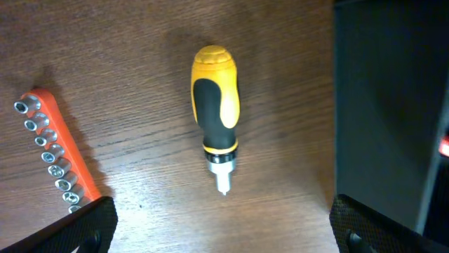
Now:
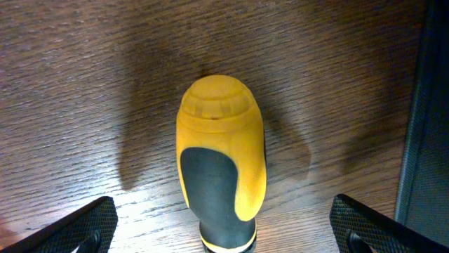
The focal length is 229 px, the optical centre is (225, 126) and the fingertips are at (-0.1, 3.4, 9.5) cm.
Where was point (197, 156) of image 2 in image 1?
[201, 83]
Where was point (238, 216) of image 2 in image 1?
[223, 122]
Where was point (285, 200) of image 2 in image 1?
[258, 134]
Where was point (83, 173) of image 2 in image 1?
[135, 108]
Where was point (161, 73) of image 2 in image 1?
[184, 46]
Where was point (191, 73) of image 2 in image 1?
[201, 46]
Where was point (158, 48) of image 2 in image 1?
[183, 32]
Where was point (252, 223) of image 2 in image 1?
[232, 132]
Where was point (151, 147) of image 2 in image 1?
[176, 92]
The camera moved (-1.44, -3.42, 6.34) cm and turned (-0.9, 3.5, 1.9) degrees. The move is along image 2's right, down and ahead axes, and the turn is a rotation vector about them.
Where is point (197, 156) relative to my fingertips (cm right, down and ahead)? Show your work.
In image 1: (201, 83)
Lens distortion: small
With the camera's turn undone = (201, 83) rotated by (0.9, -3.5, -1.9) degrees = (185, 80)
Parallax in y = 80 - 156 = -76 px
Pixels from centre = 80 - 126 = -46 px
Depth = (focal length * move down - pixels from centre * move ahead) / parallax = (229 * (-3.42) - (-46) * 6.34) / (-76) = (-783.18 - (-291.64)) / (-76) = -491.54 / (-76) = 6.5 cm
Right of the camera = (x - centre x) * depth / focal length = (197 - 225) * 6.5 / 229 = -0.8 cm
Down from the camera = (y - centre y) * depth / focal length = (156 - 126) * 6.5 / 229 = 0.9 cm
Offset = (right, down, depth) - fingertips = (-0.8, 0.9, 6.5) - (-0.1, 3.4, 9.5) = (-0.7, -2.5, -3.0) cm
Between the fingers? no
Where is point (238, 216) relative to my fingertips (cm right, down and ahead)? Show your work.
In image 1: (223, 122)
Lens distortion: small
With the camera's turn undone = (223, 122) rotated by (0.9, -3.5, -1.9) degrees = (209, 119)
Parallax in y = 119 - 216 = -97 px
Pixels from centre = 119 - 126 = -7 px
Depth = (focal length * move down - pixels from centre * move ahead) / parallax = (229 * (-3.42) - (-7) * 6.34) / (-97) = (-783.18 - (-44.38)) / (-97) = -738.8 / (-97) = 7.6 cm
Right of the camera = (x - centre x) * depth / focal length = (238 - 225) * 7.6 / 229 = 0.4 cm
Down from the camera = (y - centre y) * depth / focal length = (216 - 126) * 7.6 / 229 = 3.0 cm
Offset = (right, down, depth) - fingertips = (0.4, 3.0, 7.6) - (-0.1, 3.4, 9.5) = (0.5, -0.4, -1.9) cm
Between the fingers? maybe
